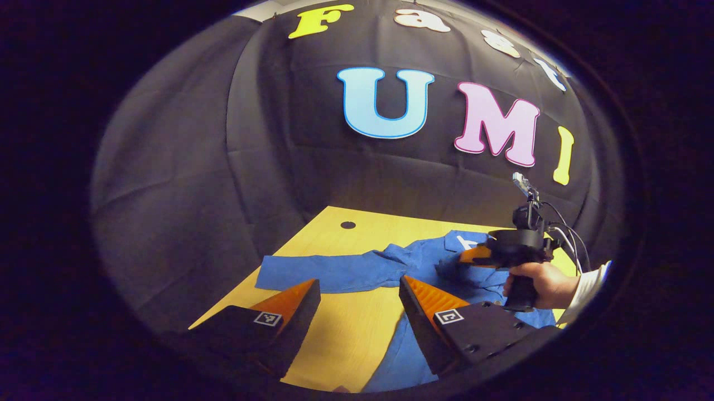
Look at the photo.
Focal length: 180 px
greater camera distance (point <388, 205>, the yellow table at <346, 328>): Point <388, 205>.
sensor-to-point <429, 206> distance: 25.0 inches.
line length point <245, 128> to the yellow table at <346, 328>: 29.3 inches.
lens-to-point <261, 203> distance: 25.3 inches.
point <305, 277> vs point <484, 179> closest: Point <305, 277>.
point <465, 191> depth value: 22.1 inches.
